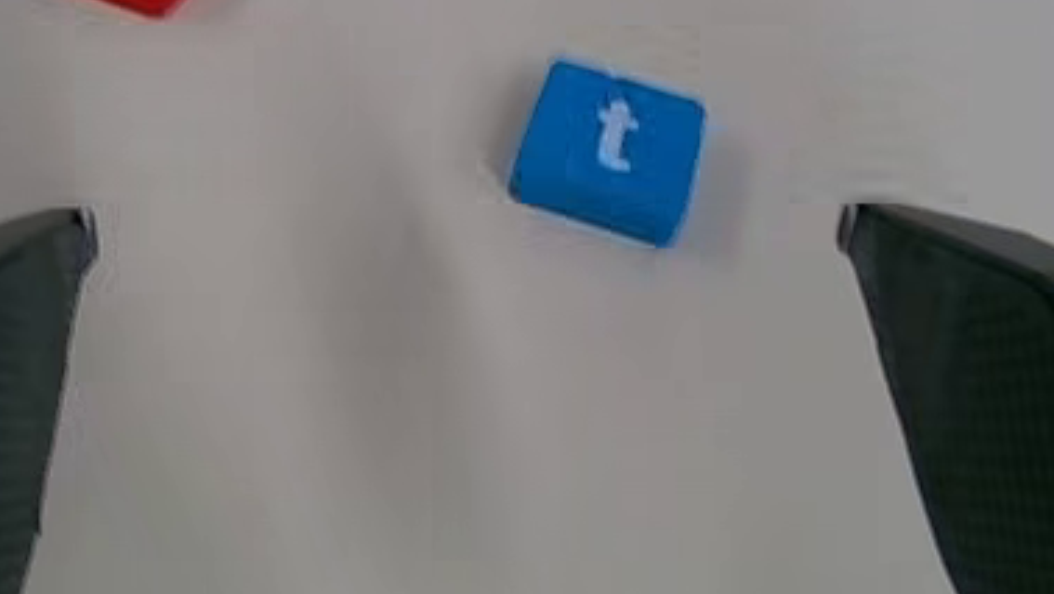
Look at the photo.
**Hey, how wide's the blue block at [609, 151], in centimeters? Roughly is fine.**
3 centimeters

